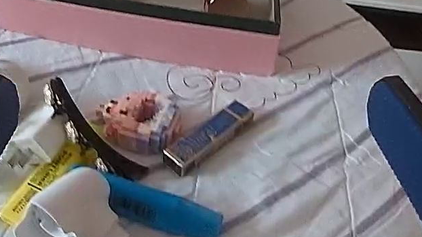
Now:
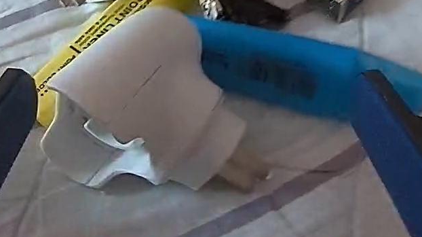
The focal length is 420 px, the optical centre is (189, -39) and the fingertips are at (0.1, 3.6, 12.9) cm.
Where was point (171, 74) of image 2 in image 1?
[94, 204]
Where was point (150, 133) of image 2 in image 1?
[79, 232]
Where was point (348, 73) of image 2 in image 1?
[174, 209]
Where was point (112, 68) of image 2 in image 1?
[66, 197]
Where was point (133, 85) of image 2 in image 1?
[76, 207]
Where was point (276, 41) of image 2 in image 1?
[134, 188]
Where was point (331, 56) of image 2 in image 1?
[165, 199]
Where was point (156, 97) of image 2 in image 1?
[85, 214]
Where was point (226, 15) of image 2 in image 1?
[110, 171]
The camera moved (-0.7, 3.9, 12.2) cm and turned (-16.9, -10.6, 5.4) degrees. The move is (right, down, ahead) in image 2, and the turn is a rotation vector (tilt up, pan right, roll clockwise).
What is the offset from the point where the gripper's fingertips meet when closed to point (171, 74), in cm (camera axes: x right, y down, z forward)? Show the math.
In image 1: (94, 204)
Lens distortion: too large to triangulate
Depth by eye ≈ 11.9 cm
Right of the camera = (x − centre x) × depth / focal length = (171 − 189) × 11.9 / 420 = -0.5 cm
Down from the camera = (y − centre y) × depth / focal length = (74 − (-39)) × 11.9 / 420 = 3.2 cm
From the fingertips = (right, down, depth) − fingertips = (-0.5, 3.2, 11.9) − (0.1, 3.6, 12.9) = (-0.6, -0.4, -1.0) cm
Between the fingers? yes
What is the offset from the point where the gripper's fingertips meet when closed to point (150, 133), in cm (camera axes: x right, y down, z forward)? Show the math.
In image 1: (79, 232)
Lens distortion: too large to triangulate
Depth by eye ≈ 11.0 cm
Right of the camera ≈ -1.1 cm
Down from the camera ≈ 4.8 cm
From the fingertips = (right, down, depth) − fingertips = (-1.1, 4.8, 11.0) − (0.1, 3.6, 12.9) = (-1.2, 1.2, -1.9) cm
Between the fingers? yes
